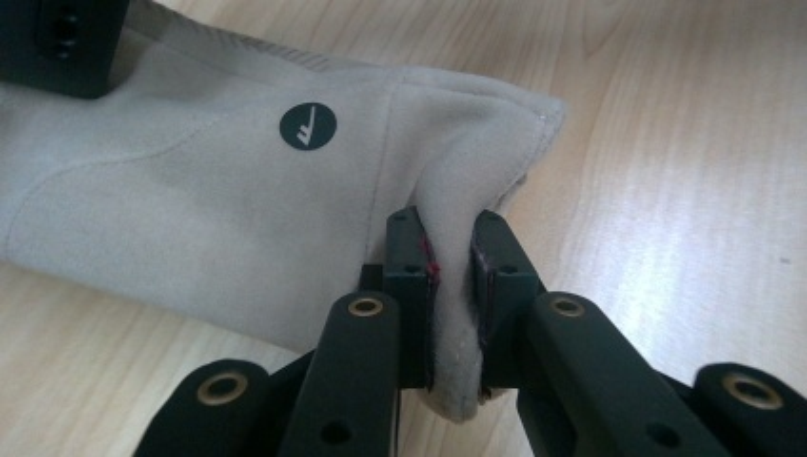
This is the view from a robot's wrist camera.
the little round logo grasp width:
18 millimeters
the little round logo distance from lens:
140 millimeters
